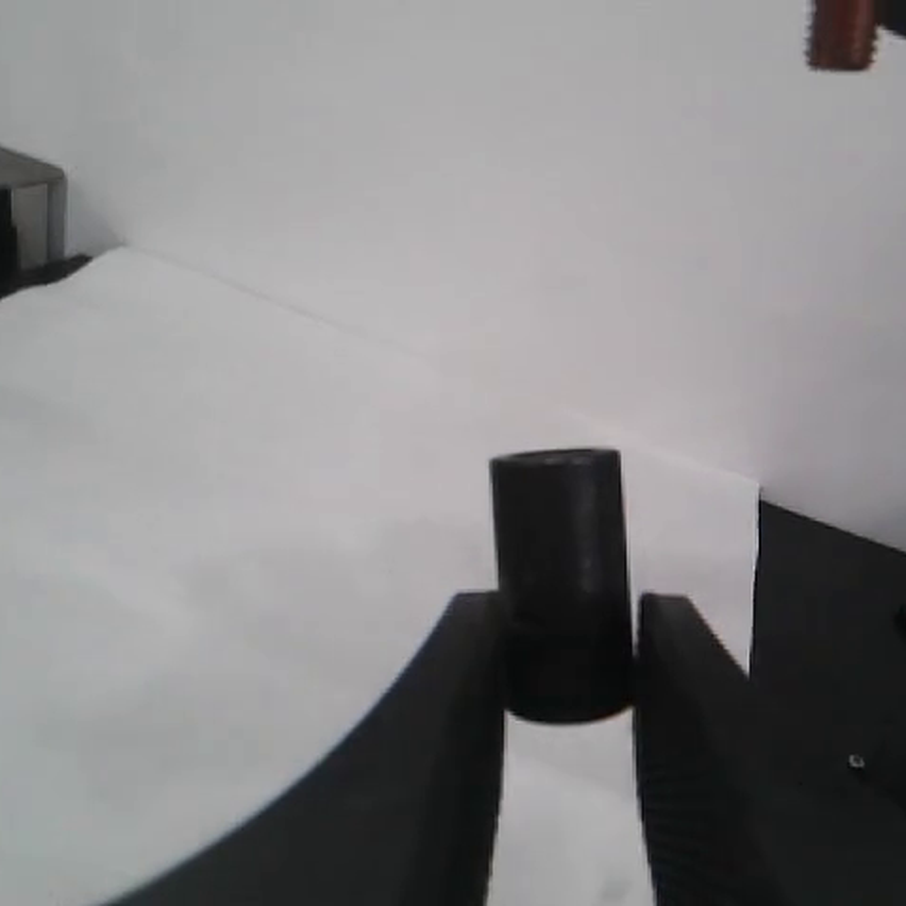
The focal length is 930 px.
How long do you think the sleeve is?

about 3.3 cm

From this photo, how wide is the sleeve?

about 1.6 cm

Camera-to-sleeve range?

about 11.5 cm

